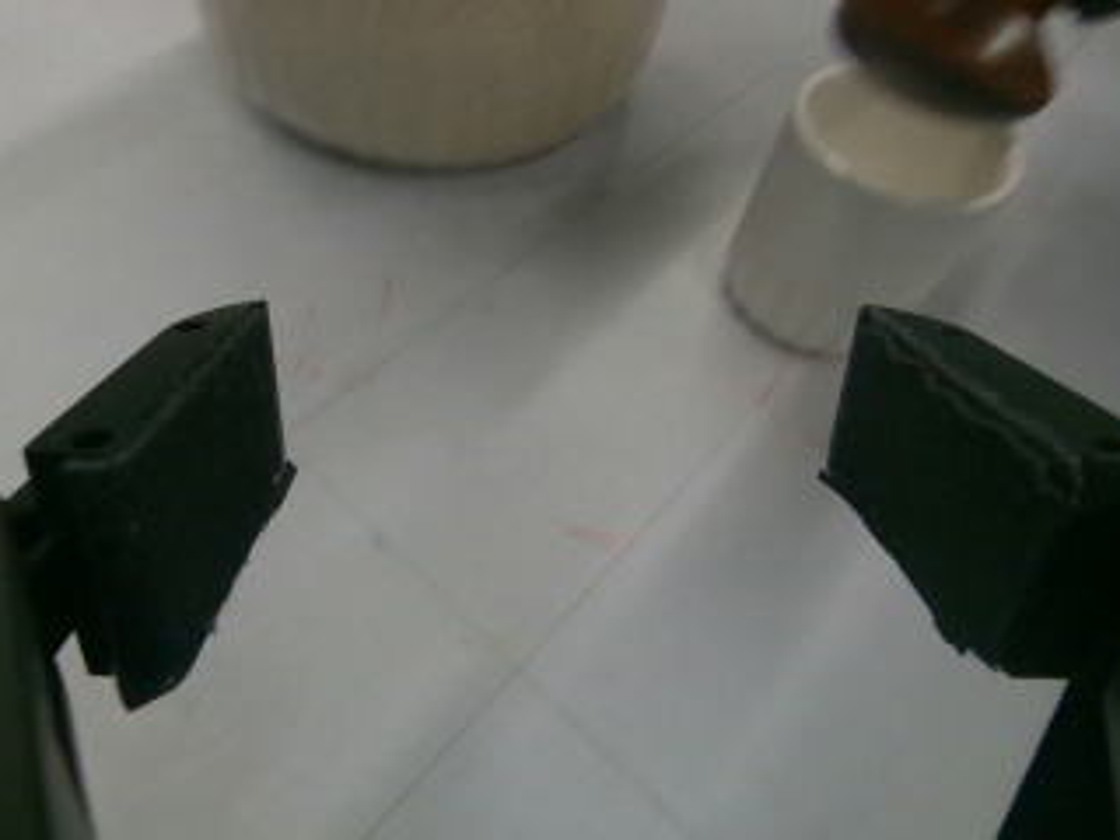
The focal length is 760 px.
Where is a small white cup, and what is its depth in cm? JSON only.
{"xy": [855, 229], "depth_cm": 20.3}
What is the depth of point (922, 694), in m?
0.195
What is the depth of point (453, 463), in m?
0.218
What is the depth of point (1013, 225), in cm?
29.6
